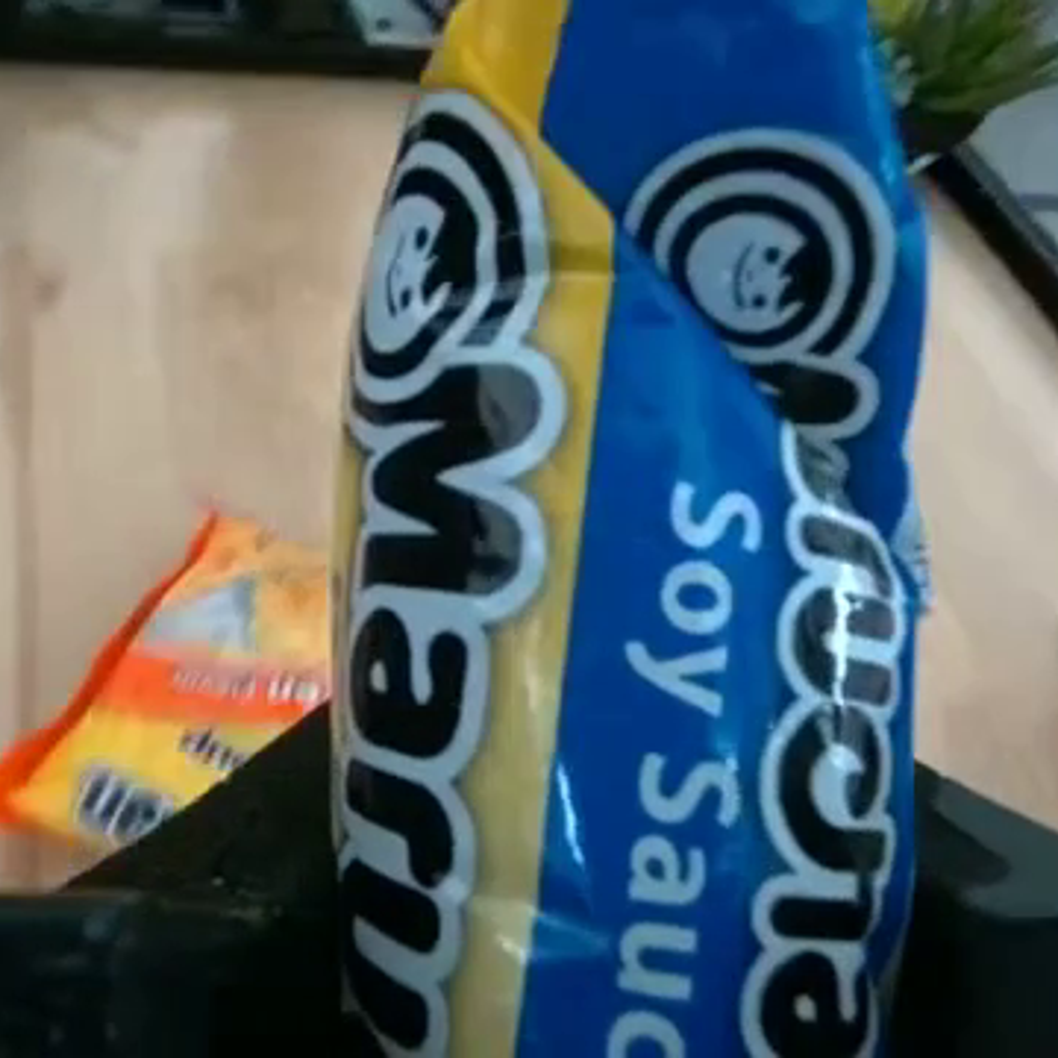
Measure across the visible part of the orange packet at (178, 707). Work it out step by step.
Actual span ≈ 10.4 cm
Edge pixels: (66, 839), (315, 550)
Span in pixels = √((315 - 66)² + (839 - 550)²) = 381 px
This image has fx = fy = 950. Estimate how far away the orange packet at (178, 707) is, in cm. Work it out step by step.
Distance = focal length · actual span / span in pixels = 950 · 10.4 / 381 = 25.9 cm
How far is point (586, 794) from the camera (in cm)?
5.8
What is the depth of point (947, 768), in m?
0.321
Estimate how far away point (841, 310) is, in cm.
6.4
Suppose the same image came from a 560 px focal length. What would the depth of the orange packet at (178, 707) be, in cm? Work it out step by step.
Distance = focal length · actual span / span in pixels = 560 · 10.4 / 381 = 15.3 cm
